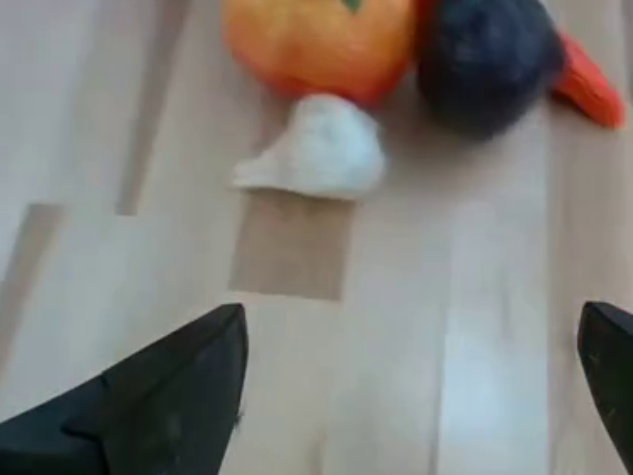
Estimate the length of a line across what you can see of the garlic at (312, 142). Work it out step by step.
Actual size ≈ 3.9 cm
Opposite edges: (306, 196), (318, 95)
Size in the image = sqrt((318 - 306)^2 + (196 - 95)^2) = 102 px
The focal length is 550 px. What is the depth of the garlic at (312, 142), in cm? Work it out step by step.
Distance from the camera = focal length * actual size / size in the image = 550 * 3.9 / 102 = 21.0 cm
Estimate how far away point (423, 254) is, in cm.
23.5
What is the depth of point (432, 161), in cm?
25.1
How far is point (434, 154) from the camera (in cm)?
25.2
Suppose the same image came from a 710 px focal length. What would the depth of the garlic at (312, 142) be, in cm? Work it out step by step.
Distance from the camera = focal length * actual size / size in the image = 710 * 3.9 / 102 = 27.1 cm
